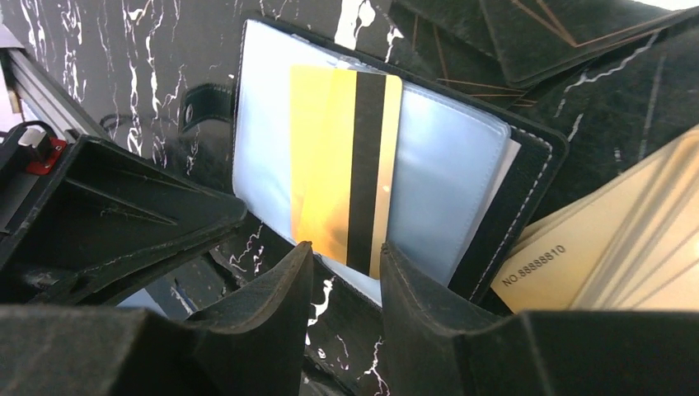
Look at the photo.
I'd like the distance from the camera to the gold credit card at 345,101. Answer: Looks like 13.9 cm.
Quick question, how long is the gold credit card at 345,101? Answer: Probably 8.4 cm.
